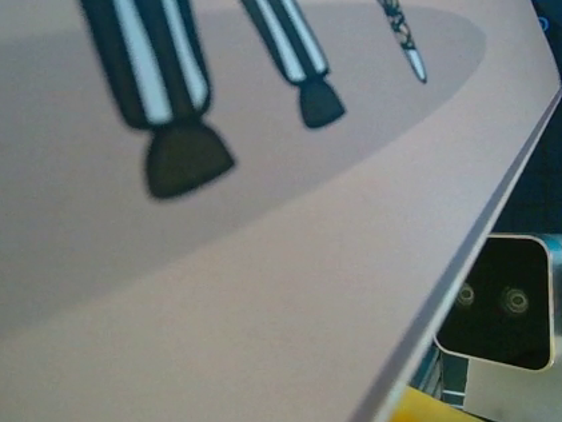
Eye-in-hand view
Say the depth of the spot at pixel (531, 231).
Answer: about 0.61 meters
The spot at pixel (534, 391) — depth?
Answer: about 0.17 meters
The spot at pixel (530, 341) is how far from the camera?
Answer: about 0.16 meters
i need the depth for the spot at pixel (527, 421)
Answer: about 0.17 meters
